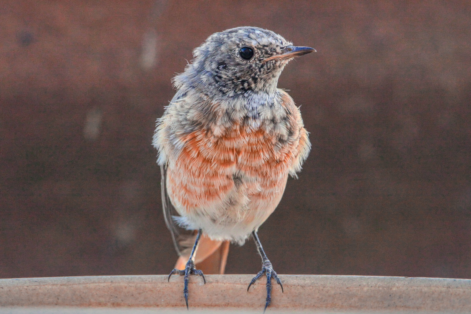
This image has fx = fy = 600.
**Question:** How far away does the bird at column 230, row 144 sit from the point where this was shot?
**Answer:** 19.0 cm

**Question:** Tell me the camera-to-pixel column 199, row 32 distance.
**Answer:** 25.1 cm

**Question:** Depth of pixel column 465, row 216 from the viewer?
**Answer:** 27.8 cm

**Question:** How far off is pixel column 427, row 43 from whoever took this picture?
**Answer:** 26.1 cm

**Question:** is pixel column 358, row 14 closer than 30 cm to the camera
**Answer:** Yes

